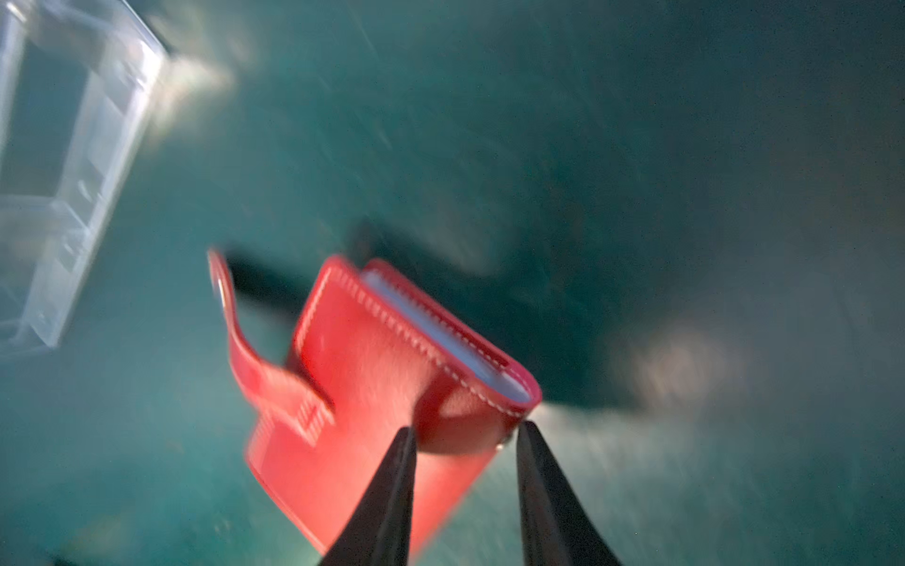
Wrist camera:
1. Is the card holder at (372, 363) on the left or right of the gripper as seen in the photo? Tell me briefly.
That's left.
2. tcp to the card holder at (372, 363) along the approach axis, how far
Report lengths in cm. Tell me briefly.
1.0cm.
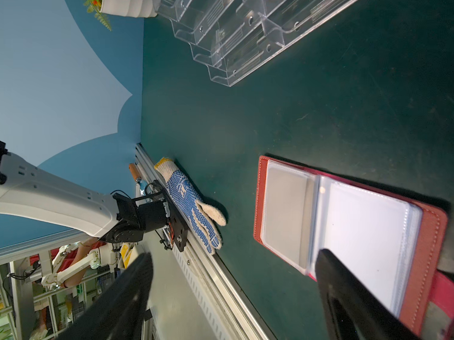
3. Is the dark grey rectangle at (286, 212) on the left or right of the gripper as seen in the photo? Tell me briefly.
That's right.
4. tcp to the dark grey rectangle at (286, 212) along the approach axis, how far
Report lengths in cm. Tell me briefly.
10.6cm.
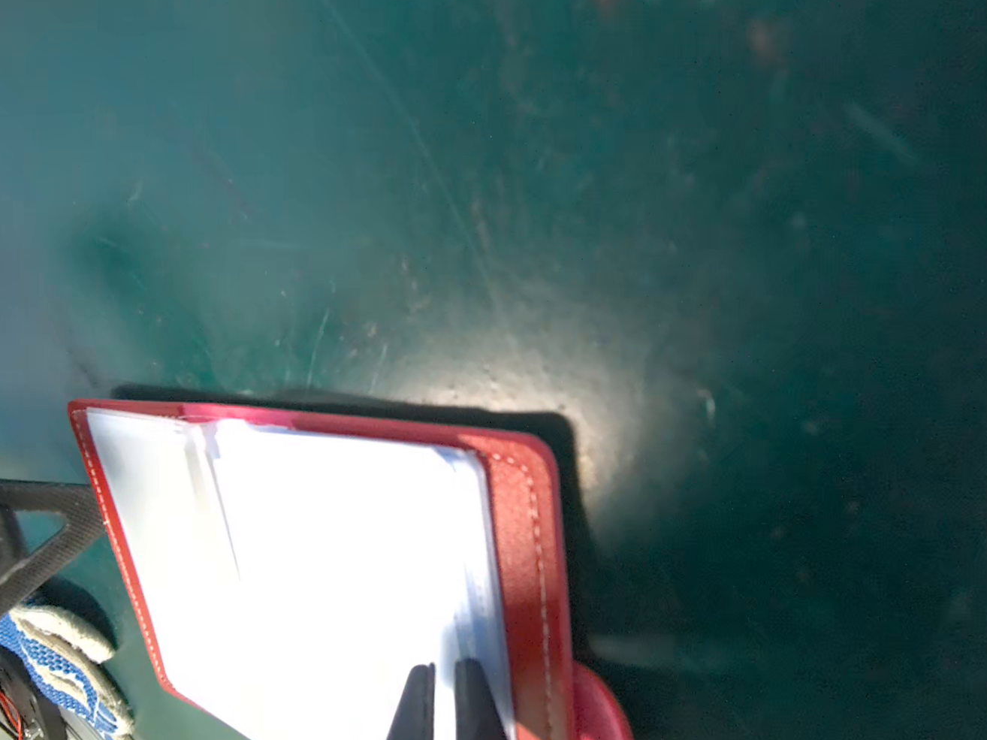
5. Is the pale sleeves at (319, 577) on the left or right of the gripper as seen in the photo? Tell me briefly.
That's left.
6. tcp to the pale sleeves at (319, 577) along the approach axis, how far
Report lengths in cm. Tell me briefly.
2.0cm.
